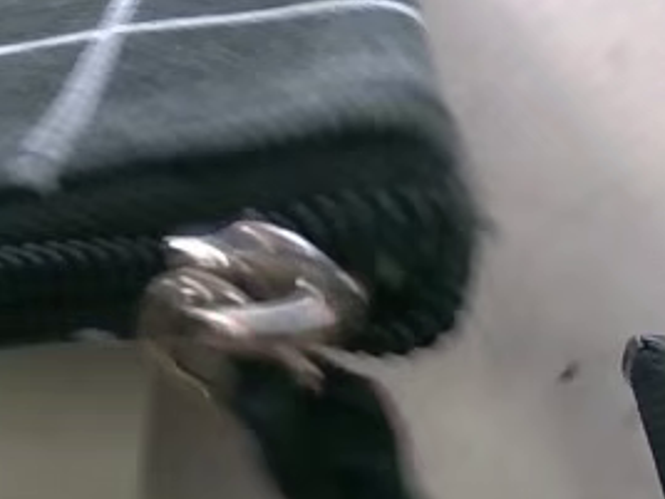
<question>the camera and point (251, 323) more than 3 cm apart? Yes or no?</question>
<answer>Yes</answer>
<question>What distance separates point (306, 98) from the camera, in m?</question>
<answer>0.08 m</answer>
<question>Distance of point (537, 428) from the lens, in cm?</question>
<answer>11 cm</answer>
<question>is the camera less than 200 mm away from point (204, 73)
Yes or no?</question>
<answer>Yes</answer>
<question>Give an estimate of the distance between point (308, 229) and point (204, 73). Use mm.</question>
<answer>22 mm</answer>
